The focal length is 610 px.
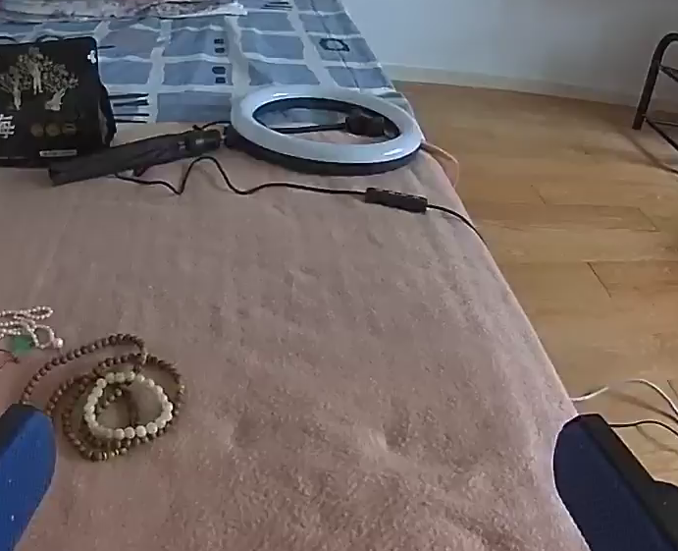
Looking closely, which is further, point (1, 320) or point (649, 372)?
point (649, 372)

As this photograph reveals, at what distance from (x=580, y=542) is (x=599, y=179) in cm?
138.4

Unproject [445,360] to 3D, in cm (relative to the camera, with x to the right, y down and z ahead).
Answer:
(8.8, 7.1, 48.9)

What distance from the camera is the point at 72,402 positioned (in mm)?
396

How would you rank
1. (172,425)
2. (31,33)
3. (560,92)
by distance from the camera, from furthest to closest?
(560,92) → (31,33) → (172,425)

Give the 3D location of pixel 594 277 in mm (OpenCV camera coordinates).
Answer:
(538, 10, 1194)

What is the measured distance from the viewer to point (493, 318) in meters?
0.543

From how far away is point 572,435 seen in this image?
10.6 cm

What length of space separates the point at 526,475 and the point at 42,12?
50.93 inches

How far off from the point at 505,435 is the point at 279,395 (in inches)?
6.80

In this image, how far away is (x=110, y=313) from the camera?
18.89 inches

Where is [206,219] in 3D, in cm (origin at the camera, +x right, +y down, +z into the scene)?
(-13.5, -5.7, 60.6)

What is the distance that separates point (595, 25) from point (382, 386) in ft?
6.277

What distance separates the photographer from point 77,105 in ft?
2.003

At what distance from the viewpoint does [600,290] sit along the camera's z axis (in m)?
1.165

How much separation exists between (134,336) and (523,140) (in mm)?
1473

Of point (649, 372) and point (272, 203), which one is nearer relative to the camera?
point (272, 203)

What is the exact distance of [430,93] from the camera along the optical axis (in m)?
1.872

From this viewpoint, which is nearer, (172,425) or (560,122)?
(172,425)

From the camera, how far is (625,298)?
45.26 inches

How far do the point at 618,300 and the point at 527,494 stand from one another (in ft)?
2.866

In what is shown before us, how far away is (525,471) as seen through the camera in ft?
1.339

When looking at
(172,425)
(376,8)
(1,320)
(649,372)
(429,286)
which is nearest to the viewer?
(172,425)
